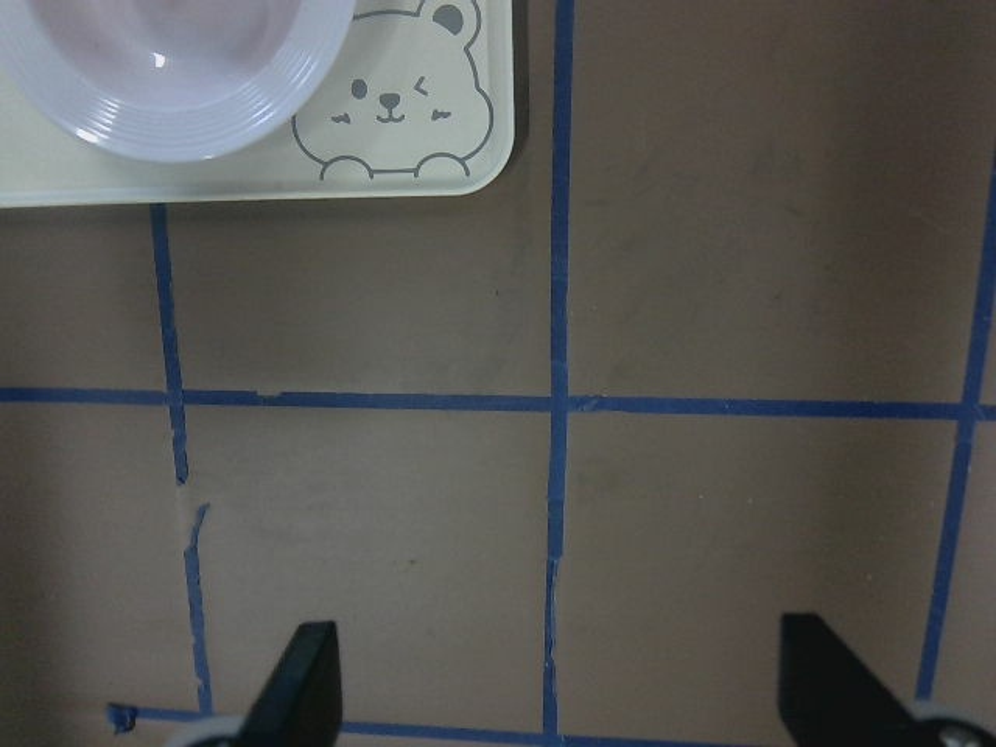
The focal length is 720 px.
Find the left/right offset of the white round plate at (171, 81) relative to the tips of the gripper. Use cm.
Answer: left: 20.4
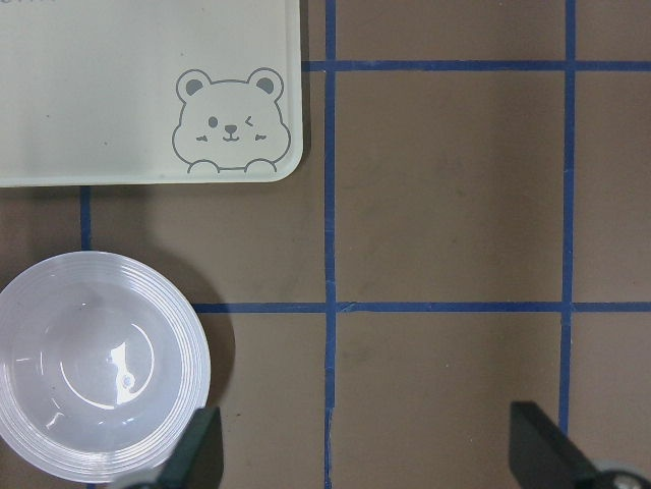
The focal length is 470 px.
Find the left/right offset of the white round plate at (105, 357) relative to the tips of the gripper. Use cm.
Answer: left: 23.7
